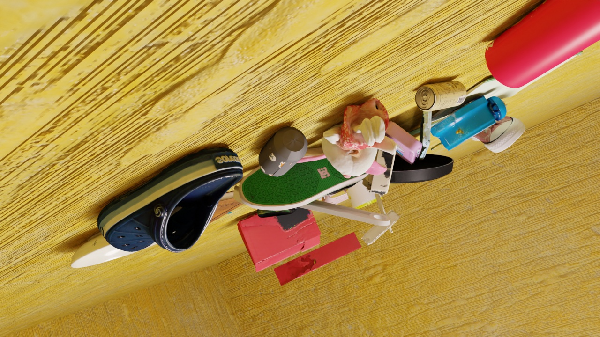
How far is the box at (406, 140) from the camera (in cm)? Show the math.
Edges: (386, 130), (423, 158)
True size: about 8.9 cm
Apparent size = sqrt((423 - 386)^2 + (158 - 130)^2) = 46 px
Focal length: about 430 px
Depth = focal length * true size / apparent size = 430 * 8.9 / 46 = 83.2 cm
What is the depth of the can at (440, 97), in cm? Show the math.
Edges: (415, 99), (466, 92)
True size: about 7.5 cm
Apparent size = sqrt((466 - 415)^2 + (99 - 92)^2) = 51 px
Depth = focal length * true size / apparent size = 430 * 7.5 / 51 = 63.2 cm
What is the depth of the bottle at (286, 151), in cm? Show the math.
Edges: (262, 170), (301, 132)
True size: about 7.3 cm
Apparent size = sqrt((301 - 262)^2 + (170 - 132)^2) = 54 px
Depth = focal length * true size / apparent size = 430 * 7.3 / 54 = 58.1 cm
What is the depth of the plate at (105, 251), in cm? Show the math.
Edges: (73, 268), (128, 251)
True size: about 9.9 cm
Apparent size = sqrt((128 - 73)^2 + (268 - 251)^2) = 58 px
Depth = focal length * true size / apparent size = 430 * 9.9 / 58 = 73.4 cm
